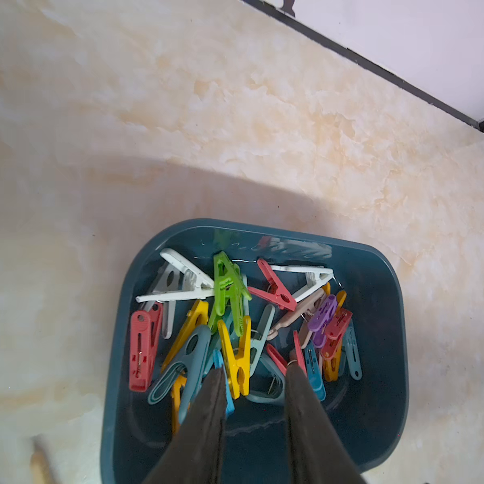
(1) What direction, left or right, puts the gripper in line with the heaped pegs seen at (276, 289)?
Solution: right
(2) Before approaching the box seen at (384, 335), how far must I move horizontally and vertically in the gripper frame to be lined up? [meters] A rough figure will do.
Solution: right 0.13 meters and down 0.12 meters
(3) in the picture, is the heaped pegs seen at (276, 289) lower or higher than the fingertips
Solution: higher
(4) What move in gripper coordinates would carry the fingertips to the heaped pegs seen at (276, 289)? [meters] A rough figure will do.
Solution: right 0.02 meters, down 0.07 meters and forward 0.14 meters
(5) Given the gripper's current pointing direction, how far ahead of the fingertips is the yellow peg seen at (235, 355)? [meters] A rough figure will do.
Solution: 0.09 meters
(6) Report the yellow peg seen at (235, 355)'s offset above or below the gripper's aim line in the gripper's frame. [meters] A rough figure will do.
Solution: down 0.09 meters
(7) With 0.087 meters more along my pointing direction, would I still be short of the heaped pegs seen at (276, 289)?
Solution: yes
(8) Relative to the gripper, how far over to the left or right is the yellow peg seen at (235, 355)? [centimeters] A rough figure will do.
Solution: left 1 centimeter
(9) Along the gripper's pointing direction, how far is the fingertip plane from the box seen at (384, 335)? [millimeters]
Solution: 134 millimeters
